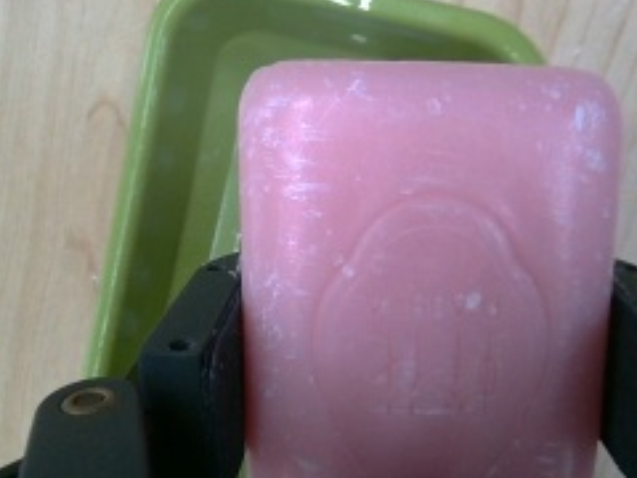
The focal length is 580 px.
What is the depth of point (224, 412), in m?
0.066
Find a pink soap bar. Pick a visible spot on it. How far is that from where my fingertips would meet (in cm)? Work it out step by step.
Where the fingertips would meet: pixel (408, 320), depth ≈ 11.2 cm
Pink soap bar: pixel (428, 171), depth ≈ 6.2 cm
Forward = object depth - fingertip depth = 6.2 - 11.2 = -5.0 cm
Right of the fingertips ≈ -0.3 cm
Down from the fingertips ≈ -1.9 cm
Distance = √(forward² + right² + down²) = √((-5.0)² + (-0.3)² + (-1.9)²) = 5.4 cm
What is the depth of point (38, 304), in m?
0.174
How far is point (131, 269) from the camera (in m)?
0.131
